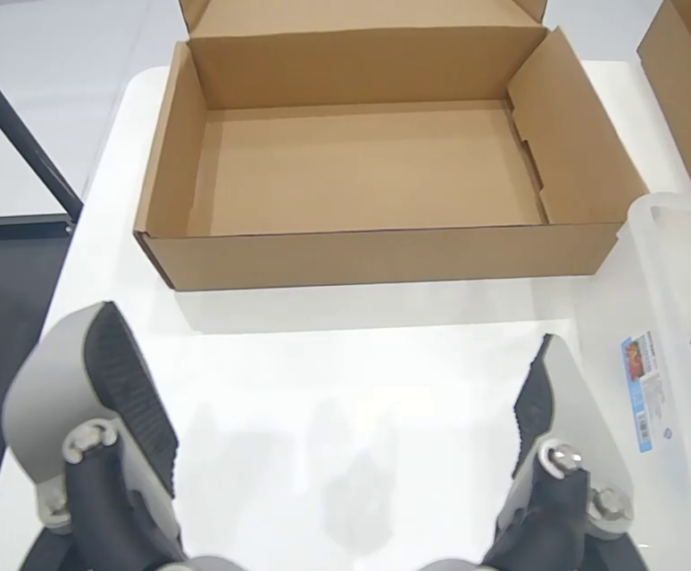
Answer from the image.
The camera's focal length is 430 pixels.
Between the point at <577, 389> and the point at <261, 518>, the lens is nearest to the point at <577, 389>.
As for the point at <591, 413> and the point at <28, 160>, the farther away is the point at <28, 160>.
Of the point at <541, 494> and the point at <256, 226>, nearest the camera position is the point at <541, 494>.
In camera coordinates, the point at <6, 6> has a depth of 150.5cm.
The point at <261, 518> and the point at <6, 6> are 214.0cm apart.
